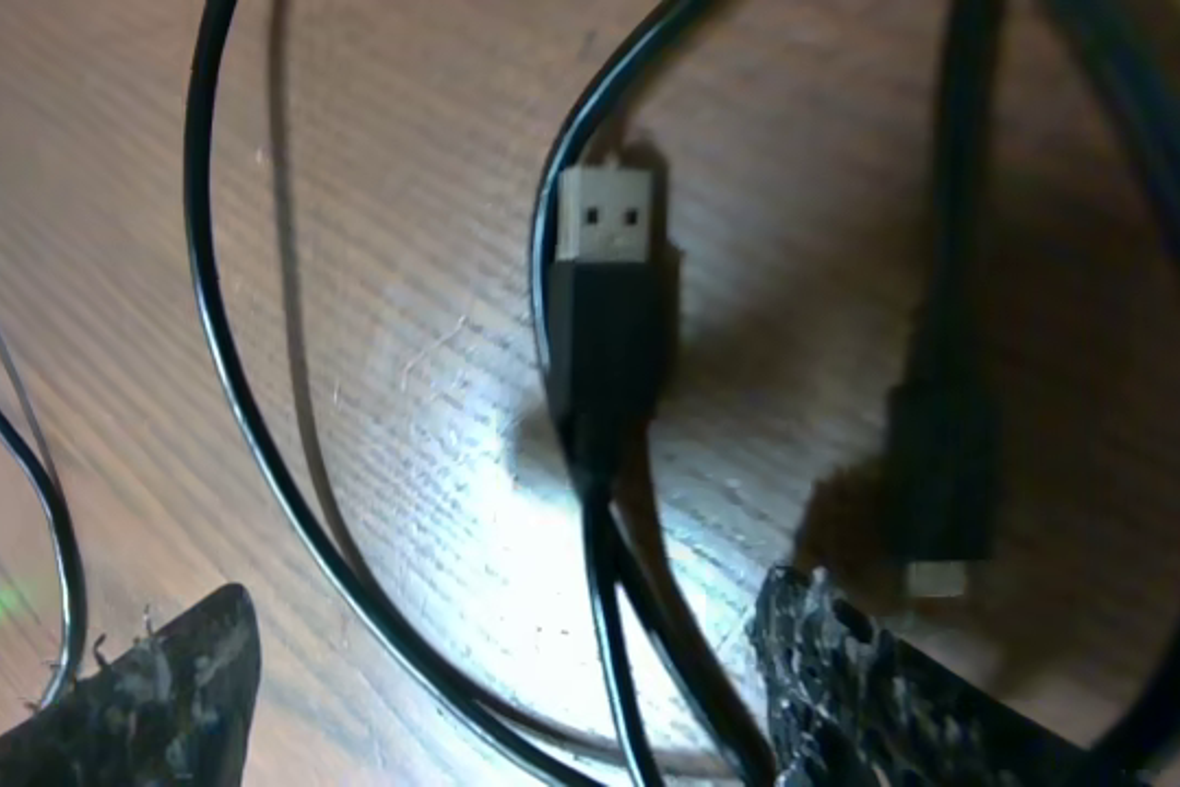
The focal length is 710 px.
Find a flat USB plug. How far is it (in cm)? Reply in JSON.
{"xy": [610, 243], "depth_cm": 10.0}
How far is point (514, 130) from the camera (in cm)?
10.8
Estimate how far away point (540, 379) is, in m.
0.114
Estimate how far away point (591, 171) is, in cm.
9.9
